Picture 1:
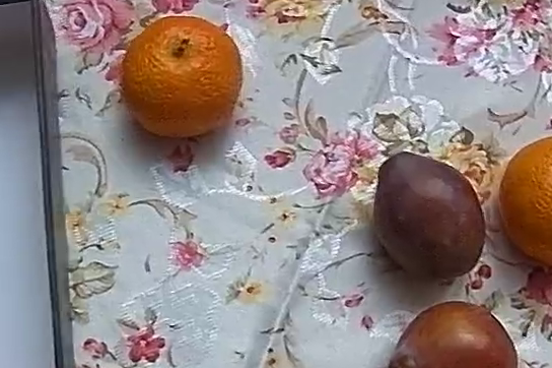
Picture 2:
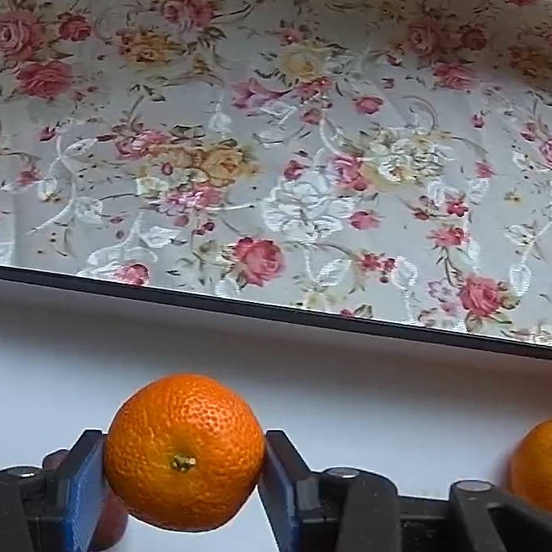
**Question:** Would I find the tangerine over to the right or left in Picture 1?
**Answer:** Left.

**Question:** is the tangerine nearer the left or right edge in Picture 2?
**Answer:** Left.

